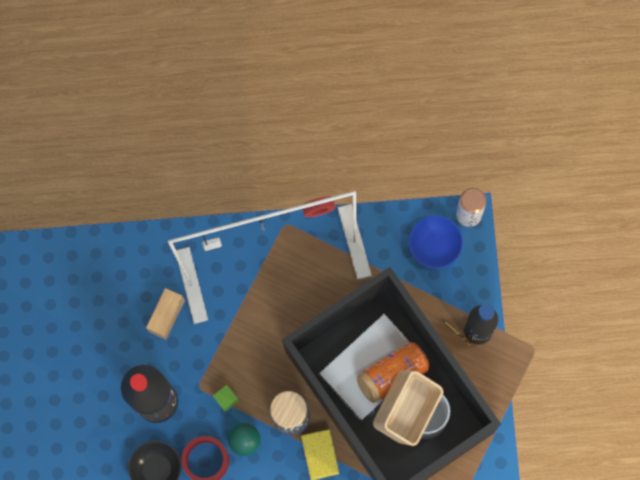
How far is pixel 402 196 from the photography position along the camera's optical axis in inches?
171.58

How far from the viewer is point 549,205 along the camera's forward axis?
4.345 metres

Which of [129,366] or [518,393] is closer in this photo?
[129,366]

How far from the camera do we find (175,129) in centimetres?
440.8

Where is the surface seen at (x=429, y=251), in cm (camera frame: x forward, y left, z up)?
(359.6, -22.9, -2.4)

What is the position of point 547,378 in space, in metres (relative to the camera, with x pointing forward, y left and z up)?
(4.252, -0.562, -0.342)

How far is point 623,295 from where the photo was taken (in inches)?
168.98

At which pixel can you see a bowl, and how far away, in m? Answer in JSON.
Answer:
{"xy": [436, 242], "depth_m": 3.600}

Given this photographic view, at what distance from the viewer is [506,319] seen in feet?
14.060

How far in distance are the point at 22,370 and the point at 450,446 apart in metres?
0.897

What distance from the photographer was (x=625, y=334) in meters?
4.271

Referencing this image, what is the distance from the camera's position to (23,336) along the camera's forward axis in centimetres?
358.0

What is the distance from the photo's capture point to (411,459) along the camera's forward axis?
138.01 inches

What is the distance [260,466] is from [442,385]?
16.06 inches

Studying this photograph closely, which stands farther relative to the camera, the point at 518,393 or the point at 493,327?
the point at 518,393

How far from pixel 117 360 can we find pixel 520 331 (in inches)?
45.77

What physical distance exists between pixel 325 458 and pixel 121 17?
1.518 meters
